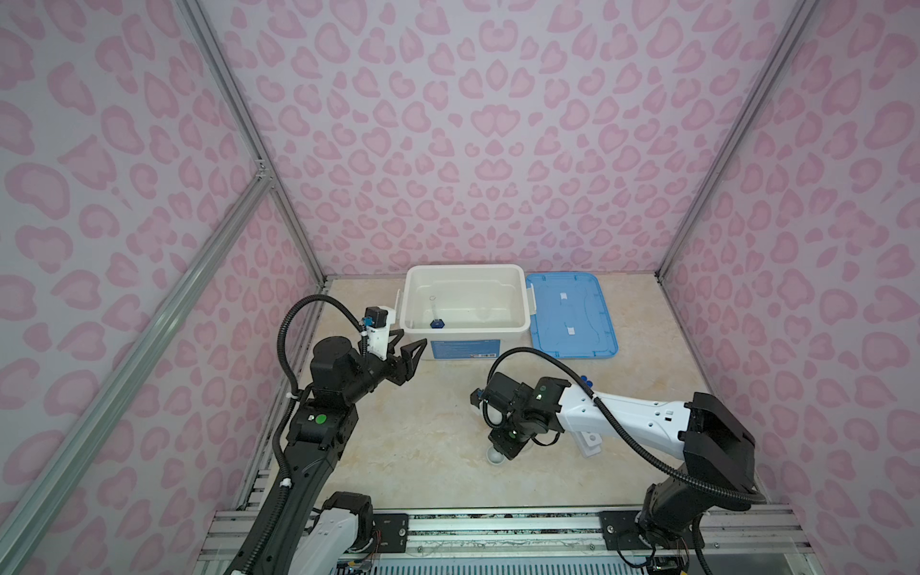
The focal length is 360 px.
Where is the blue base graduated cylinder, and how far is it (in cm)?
(436, 323), 108.9 cm
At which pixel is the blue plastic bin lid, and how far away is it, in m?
(571, 319), 1.106 m
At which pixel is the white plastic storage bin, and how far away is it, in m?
(467, 312), 1.125 m
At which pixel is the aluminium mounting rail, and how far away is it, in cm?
(462, 537), 74.9 cm
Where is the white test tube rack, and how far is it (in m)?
(590, 442), 0.826 m
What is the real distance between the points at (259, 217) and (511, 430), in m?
0.830
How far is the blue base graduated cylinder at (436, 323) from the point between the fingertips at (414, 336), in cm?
35.7
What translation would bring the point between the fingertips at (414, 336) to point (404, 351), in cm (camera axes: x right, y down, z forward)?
-0.3, 2.0, -8.6
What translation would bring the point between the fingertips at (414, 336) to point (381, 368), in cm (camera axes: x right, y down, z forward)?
-4.2, 4.9, -9.6
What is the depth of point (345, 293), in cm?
119.0
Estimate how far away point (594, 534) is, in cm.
75.6
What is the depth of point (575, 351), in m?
1.031
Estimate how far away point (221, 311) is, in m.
0.805
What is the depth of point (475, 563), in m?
0.718
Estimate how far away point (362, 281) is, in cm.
122.1
